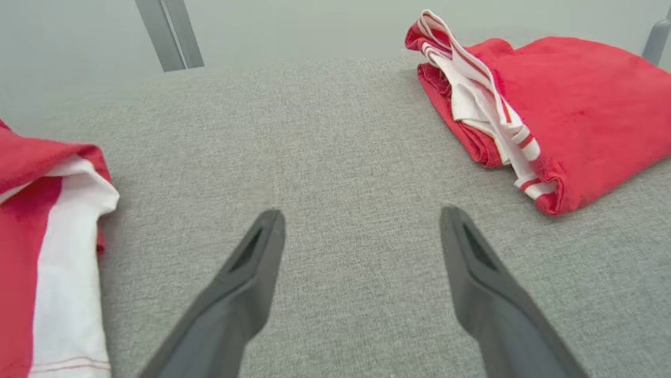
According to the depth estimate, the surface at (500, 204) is two hundred twenty-four millimetres from the camera.
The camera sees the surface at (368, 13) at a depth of seven hundred twenty-three millimetres.
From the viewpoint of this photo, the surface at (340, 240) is two hundred thirteen millimetres away.
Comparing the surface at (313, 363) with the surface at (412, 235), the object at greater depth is the surface at (412, 235).
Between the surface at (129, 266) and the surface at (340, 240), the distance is one hundred thirteen millimetres.
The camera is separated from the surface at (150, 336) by one hundred eighty-one millimetres.
